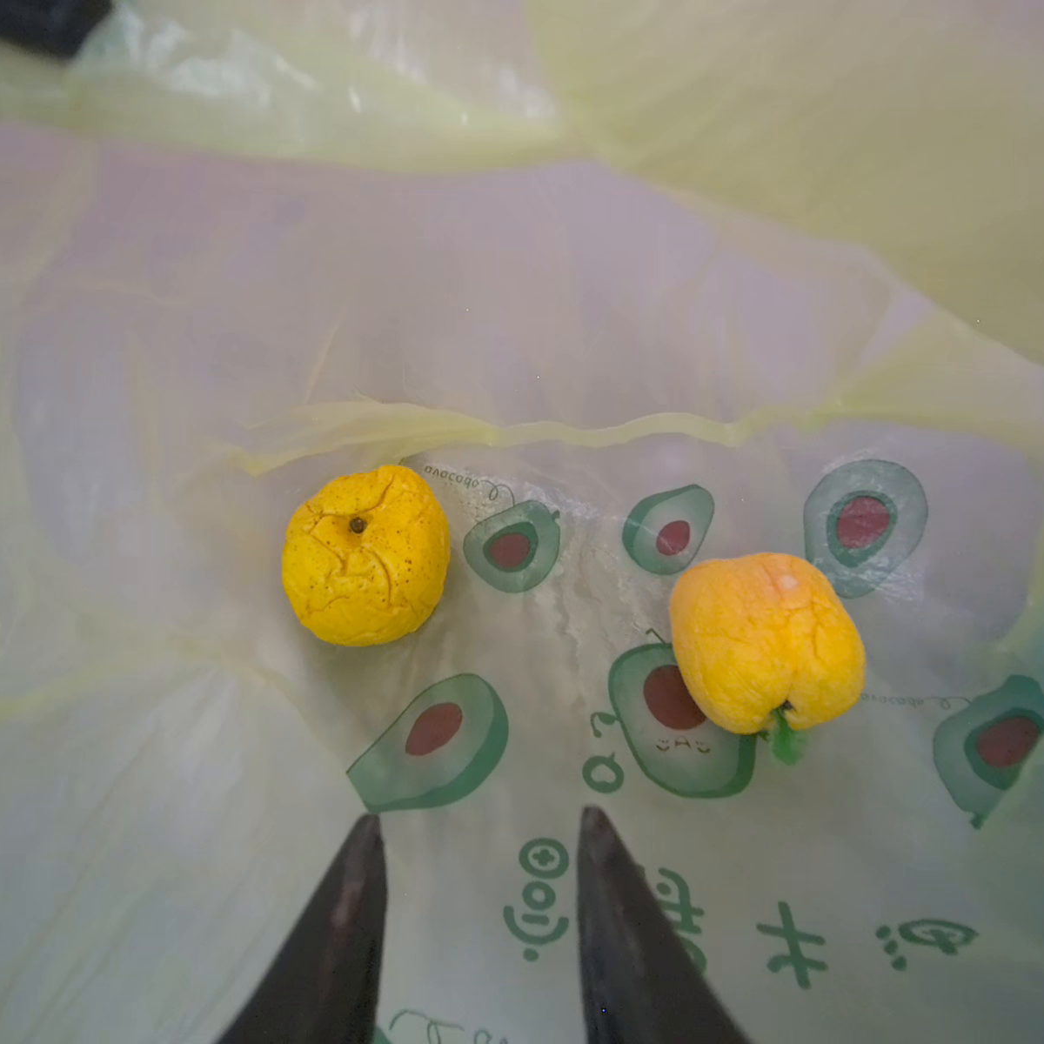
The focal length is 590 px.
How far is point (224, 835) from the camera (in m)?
0.220
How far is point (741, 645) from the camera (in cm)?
20.2
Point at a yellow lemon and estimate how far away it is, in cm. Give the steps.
Location: (364, 559)
Opposite edges: (283, 579), (449, 539)
Apparent span = √((449 - 283)² + (579 - 539)²) = 171 px
Physical span ≈ 6.5 cm
Depth = focal length · physical span / apparent span = 590 · 6.5 / 171 = 22.4 cm
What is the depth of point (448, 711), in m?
0.243
